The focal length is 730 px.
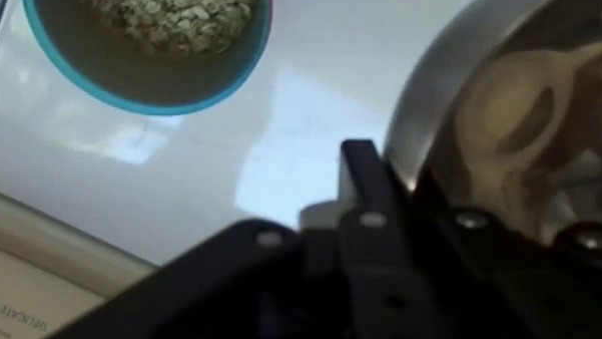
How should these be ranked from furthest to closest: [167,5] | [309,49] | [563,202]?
[309,49], [167,5], [563,202]

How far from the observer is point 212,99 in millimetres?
334

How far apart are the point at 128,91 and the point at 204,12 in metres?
0.053

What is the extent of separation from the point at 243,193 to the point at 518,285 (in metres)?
0.351

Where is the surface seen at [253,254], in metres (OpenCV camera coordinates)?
(-0.008, 0.013, 0.117)

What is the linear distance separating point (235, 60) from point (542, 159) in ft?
0.585

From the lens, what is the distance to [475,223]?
0.429 feet

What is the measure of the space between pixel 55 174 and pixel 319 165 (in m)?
0.165

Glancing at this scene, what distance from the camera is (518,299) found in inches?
4.05

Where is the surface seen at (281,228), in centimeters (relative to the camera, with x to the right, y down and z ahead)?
(-0.3, 1.0, 12.6)

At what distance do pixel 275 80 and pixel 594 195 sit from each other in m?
0.235

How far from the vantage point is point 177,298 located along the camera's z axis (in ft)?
0.346

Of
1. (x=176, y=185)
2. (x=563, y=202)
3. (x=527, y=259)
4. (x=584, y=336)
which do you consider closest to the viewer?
(x=584, y=336)

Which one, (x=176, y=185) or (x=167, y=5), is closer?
(x=167, y=5)

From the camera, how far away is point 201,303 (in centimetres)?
10.5

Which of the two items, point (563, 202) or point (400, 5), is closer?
point (563, 202)

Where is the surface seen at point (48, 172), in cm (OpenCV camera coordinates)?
(-15.8, 0.2, 45.1)

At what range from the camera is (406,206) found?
145 millimetres

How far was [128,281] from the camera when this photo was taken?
1.629 ft

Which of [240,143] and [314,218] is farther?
[240,143]

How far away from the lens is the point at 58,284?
1.585ft

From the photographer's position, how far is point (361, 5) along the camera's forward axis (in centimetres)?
37.5

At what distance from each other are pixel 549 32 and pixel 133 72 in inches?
8.99
